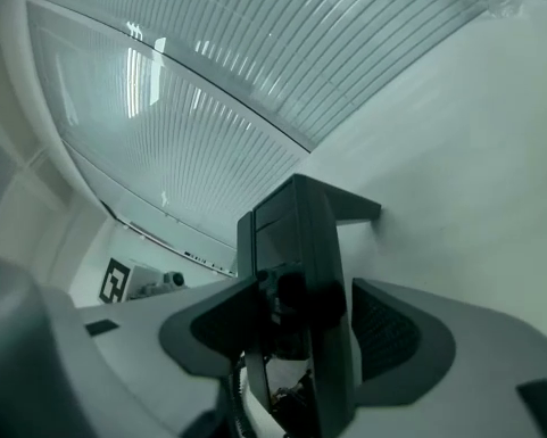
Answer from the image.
What's the z-distance of the point at 419,259 from the camera? Answer: The camera is 109 mm from the point at 419,259.
Give the depth of the point at 405,57 relative to the camera. Answer: It's about 178 mm away.
How far is the point at 422,216 from where the picture was taken? Answer: 117 mm.
